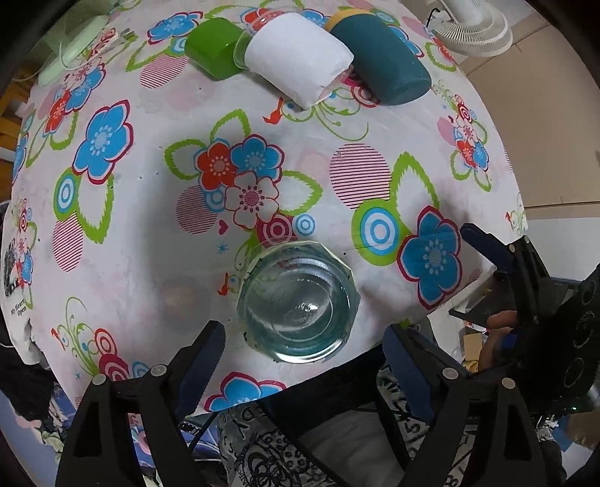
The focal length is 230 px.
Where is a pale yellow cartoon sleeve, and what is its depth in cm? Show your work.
Position in the image: (298, 304)
Edge pixels: (278, 361), (318, 242)
Apparent size = √((318 − 278)² + (361 − 242)²) = 126 px
Actual size ≈ 6.3 cm
Distance from the camera = focal length × actual size ÷ apparent size = 230 × 6.3 ÷ 126 = 11.5 cm
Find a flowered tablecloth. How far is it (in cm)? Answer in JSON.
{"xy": [150, 232], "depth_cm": 15.5}
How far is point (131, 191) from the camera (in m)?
0.148
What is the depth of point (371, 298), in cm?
18.7
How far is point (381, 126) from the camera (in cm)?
18.0
